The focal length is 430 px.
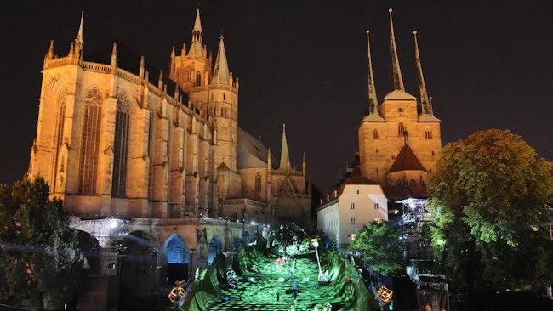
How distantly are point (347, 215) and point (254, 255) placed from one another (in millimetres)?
24954

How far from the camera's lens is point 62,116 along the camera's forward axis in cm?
3778

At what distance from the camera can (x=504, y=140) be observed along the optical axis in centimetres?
2197

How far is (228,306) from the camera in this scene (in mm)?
13484

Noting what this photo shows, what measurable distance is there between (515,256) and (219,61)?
55062mm

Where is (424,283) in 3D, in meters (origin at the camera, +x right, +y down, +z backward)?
(7.77, 6.70, -22.42)

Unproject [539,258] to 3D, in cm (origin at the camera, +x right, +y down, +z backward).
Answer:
(1215, 477, -1977)

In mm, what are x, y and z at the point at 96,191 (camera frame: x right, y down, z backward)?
(-15376, 3090, -36594)

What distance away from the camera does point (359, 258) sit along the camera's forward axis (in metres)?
36.2

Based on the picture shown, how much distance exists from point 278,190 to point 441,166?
1710 inches

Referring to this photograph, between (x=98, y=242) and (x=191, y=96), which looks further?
(x=191, y=96)

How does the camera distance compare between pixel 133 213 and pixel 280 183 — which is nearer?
pixel 133 213

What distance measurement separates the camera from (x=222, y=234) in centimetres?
4306

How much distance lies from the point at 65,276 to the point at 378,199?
34.0 m

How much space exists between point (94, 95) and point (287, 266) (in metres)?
24.2

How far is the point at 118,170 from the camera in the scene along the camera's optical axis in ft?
131

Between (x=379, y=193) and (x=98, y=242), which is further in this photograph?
(x=379, y=193)

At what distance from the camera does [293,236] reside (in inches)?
1884

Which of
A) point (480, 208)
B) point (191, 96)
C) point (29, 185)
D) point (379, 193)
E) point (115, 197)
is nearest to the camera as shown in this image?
point (480, 208)

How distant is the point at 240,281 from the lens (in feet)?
58.9

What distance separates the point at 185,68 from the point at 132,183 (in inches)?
1351

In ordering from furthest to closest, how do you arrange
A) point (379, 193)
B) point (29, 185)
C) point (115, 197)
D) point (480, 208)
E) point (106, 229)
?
point (379, 193), point (115, 197), point (106, 229), point (29, 185), point (480, 208)

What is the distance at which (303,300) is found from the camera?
1518 cm
